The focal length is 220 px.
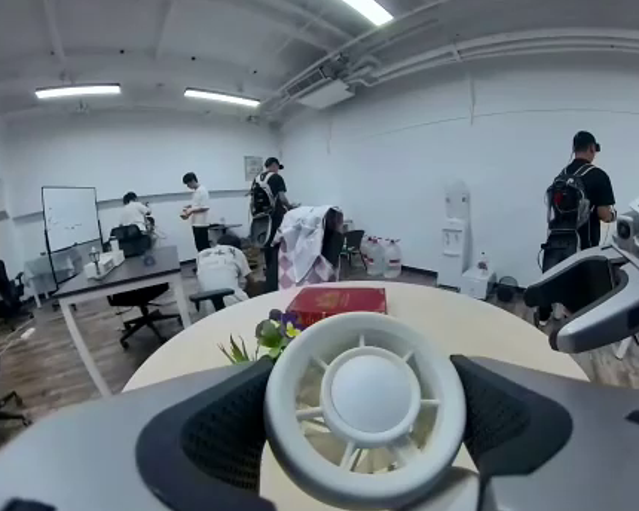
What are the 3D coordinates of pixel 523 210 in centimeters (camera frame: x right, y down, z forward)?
(218.0, -49.1, 178.8)

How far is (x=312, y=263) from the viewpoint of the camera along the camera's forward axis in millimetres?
1144

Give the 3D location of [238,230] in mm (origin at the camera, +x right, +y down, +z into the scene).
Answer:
(-1863, -551, 5128)

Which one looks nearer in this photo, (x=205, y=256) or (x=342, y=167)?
(x=205, y=256)

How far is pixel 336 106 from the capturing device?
3.70 meters

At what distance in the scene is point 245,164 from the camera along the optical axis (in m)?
4.98

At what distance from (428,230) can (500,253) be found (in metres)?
0.96

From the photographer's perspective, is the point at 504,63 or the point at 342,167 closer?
the point at 504,63

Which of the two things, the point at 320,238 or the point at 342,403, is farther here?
the point at 320,238

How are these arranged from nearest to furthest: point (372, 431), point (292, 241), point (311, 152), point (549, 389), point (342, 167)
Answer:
1. point (549, 389)
2. point (372, 431)
3. point (292, 241)
4. point (342, 167)
5. point (311, 152)

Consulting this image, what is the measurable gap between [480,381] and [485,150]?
297.4 centimetres

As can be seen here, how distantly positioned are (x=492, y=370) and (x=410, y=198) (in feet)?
10.36

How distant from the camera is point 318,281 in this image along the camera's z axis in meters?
1.15

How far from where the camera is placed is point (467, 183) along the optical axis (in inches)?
88.40

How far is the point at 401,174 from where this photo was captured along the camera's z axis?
2.93 meters

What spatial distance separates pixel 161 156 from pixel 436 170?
4.88m

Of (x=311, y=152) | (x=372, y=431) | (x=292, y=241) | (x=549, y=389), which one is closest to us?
(x=549, y=389)

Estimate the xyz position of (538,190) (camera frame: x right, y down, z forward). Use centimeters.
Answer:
(228.0, -68.9, 163.3)

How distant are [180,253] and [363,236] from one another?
3680mm

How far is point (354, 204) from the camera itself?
368.2 cm

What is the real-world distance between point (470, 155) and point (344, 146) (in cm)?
218.1

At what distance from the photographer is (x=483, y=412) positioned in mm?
55

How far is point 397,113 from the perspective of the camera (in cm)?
282.0
